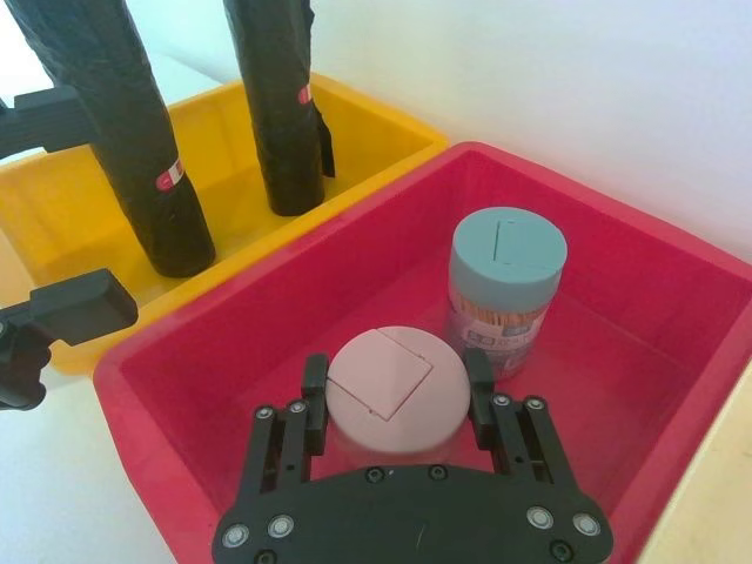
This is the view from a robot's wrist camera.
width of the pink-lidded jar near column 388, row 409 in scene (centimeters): 5
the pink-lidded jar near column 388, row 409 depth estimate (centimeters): 16
